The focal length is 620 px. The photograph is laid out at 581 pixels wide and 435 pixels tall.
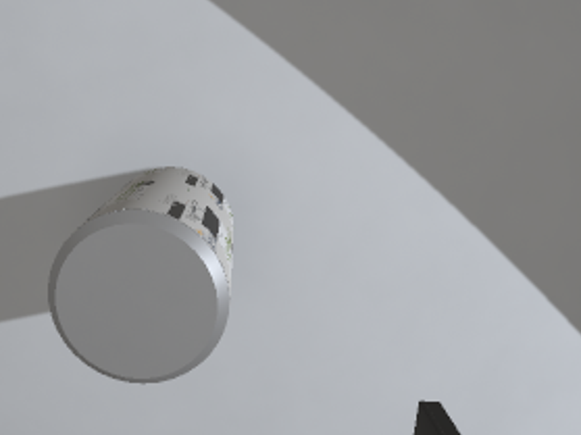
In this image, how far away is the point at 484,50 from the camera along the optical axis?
1.056 ft

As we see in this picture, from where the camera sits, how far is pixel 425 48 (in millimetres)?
320

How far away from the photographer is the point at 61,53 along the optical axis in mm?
305

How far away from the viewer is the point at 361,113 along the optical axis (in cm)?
32.4

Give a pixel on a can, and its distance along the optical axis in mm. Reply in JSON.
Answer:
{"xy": [146, 277], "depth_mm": 208}

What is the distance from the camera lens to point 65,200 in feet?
1.054

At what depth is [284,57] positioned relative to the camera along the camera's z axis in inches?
12.41

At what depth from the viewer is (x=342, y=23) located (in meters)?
0.314

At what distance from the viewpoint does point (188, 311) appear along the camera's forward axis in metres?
0.212
